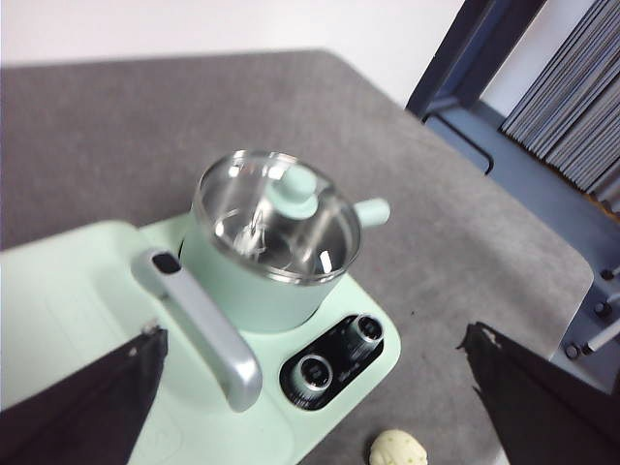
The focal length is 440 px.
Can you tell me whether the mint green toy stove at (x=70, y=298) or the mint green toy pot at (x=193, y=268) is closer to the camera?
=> the mint green toy stove
